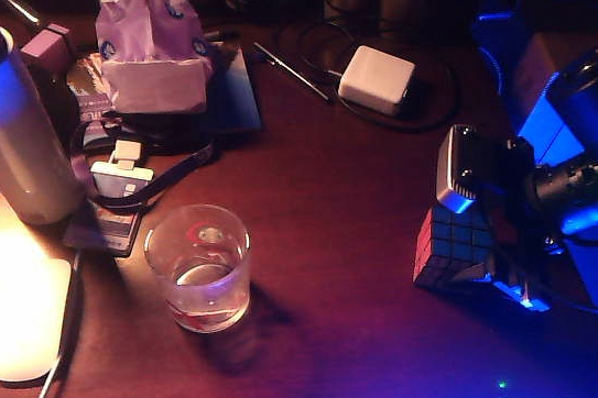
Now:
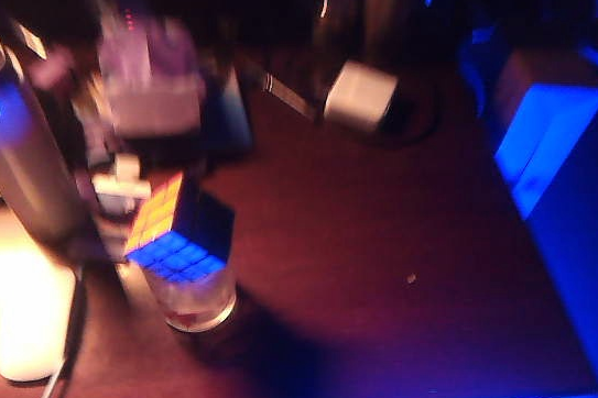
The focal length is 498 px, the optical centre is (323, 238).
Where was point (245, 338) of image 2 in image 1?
[254, 337]
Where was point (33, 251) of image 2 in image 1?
[25, 238]
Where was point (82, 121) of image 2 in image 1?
[78, 100]
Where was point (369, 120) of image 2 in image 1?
[386, 103]
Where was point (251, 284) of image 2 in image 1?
[262, 280]
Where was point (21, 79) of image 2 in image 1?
[10, 49]
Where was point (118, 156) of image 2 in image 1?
[117, 137]
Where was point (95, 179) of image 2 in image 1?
[92, 161]
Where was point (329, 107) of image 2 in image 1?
[343, 88]
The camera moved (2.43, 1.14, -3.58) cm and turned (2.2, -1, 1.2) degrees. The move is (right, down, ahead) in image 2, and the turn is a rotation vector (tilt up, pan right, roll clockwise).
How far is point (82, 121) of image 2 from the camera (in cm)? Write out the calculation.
Match in image 1: (78, 100)
Lens distortion: small
With the camera's turn undone = (78, 100) rotated by (-2.2, 1, -1.2) degrees = (88, 126)
Disparity in x = 88 - 82 = 6 px, too small to triangulate
Estimated depth ≈ 62.2 cm
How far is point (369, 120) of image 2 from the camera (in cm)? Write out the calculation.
Match in image 1: (386, 103)
Lens distortion: small
With the camera's turn undone = (386, 103) rotated by (-2.2, 1, -1.2) degrees = (392, 122)
Disparity in x = 392 - 369 = 23 px
Pixels from centre = 392 - 323 = 69 px
Depth = (focal length * move right - pixels from centre * move ahead) / disparity = (498 * 2.43 - 69 * (-3.58)) / 23 = (1210.14 - (-247.02)) / 23 = 1457.16 / 23 = 63.4 cm
